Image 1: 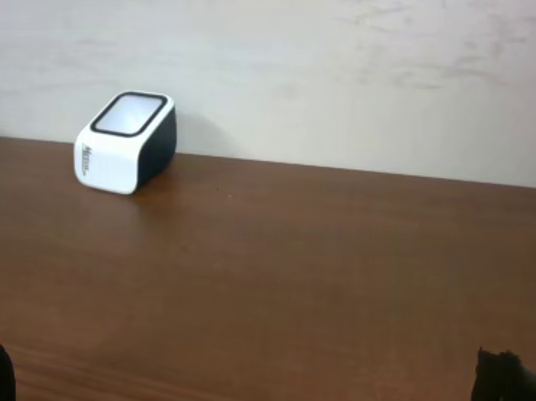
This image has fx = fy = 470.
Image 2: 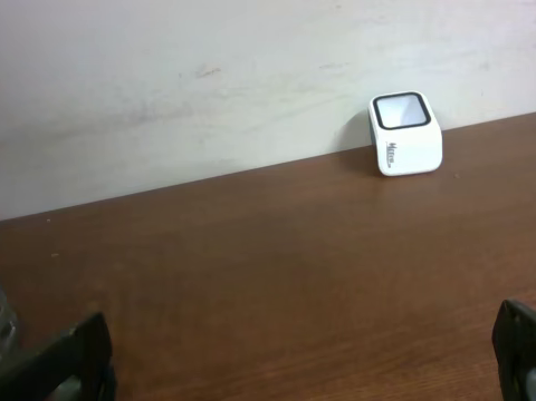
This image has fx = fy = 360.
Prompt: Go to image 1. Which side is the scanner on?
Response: left

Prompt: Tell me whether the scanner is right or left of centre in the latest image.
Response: right

